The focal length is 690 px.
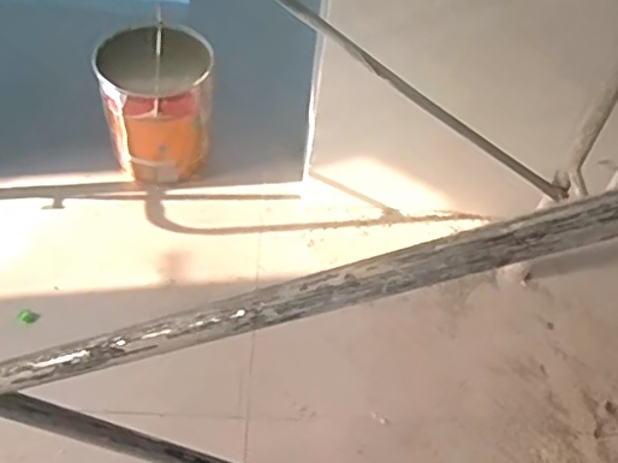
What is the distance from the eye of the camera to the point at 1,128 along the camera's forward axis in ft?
6.753

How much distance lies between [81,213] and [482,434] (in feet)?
3.924

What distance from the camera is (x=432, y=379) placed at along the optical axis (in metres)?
1.621

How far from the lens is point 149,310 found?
1741 millimetres

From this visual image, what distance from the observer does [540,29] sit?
1521 mm

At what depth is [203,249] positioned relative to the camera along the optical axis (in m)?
1.888

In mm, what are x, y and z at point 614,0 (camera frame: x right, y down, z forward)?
(630, -475, 1409)

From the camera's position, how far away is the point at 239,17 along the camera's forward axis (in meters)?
1.832

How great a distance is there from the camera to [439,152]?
1863 millimetres

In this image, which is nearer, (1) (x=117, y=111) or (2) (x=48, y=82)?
(1) (x=117, y=111)

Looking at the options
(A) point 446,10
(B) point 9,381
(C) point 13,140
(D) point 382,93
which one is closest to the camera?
(B) point 9,381

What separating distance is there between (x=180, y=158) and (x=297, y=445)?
86.0 centimetres

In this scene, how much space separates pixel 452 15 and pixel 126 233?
1017mm

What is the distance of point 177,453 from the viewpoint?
630mm

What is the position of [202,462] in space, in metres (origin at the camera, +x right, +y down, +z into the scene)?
(-0.098, 0.213, 0.638)

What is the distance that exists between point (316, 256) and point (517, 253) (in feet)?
5.039

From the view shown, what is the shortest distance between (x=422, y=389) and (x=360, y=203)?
0.580m

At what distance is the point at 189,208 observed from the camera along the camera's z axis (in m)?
1.923

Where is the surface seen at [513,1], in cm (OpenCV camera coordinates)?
(44.7, -50.0, 149.4)

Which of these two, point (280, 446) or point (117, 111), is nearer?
point (280, 446)

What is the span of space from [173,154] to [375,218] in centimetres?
59.5

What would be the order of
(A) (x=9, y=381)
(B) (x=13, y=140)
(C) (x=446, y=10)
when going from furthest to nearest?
(B) (x=13, y=140) > (C) (x=446, y=10) > (A) (x=9, y=381)

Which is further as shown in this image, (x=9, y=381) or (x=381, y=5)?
(x=381, y=5)
